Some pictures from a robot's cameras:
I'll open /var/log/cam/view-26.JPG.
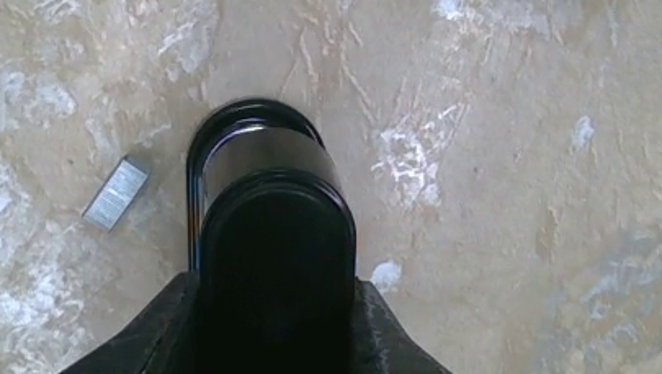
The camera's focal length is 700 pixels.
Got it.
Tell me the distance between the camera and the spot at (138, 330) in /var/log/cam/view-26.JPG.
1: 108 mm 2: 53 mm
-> 1: 108 mm
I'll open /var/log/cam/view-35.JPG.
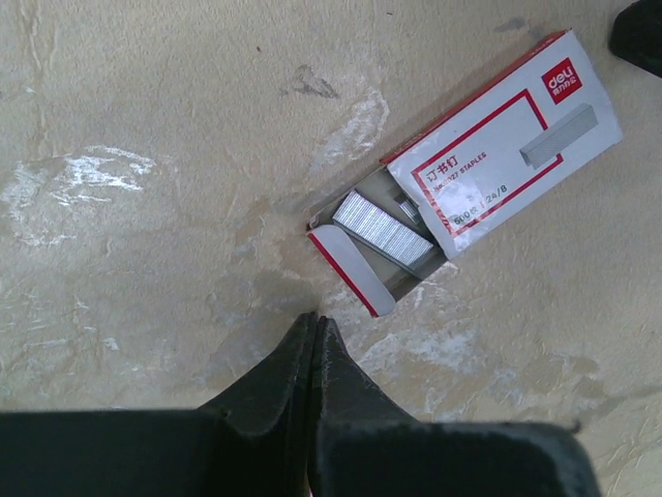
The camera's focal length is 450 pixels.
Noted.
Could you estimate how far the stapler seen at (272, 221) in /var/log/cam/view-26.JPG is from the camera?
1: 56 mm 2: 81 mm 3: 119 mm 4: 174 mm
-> 3: 119 mm
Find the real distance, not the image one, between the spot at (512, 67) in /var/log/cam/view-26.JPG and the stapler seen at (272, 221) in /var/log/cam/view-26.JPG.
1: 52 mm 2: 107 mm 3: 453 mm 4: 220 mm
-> 2: 107 mm
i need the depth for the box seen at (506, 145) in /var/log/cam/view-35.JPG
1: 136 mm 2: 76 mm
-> 1: 136 mm
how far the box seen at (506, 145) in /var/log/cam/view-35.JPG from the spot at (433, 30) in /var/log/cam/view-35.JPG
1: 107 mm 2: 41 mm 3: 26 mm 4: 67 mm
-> 2: 41 mm
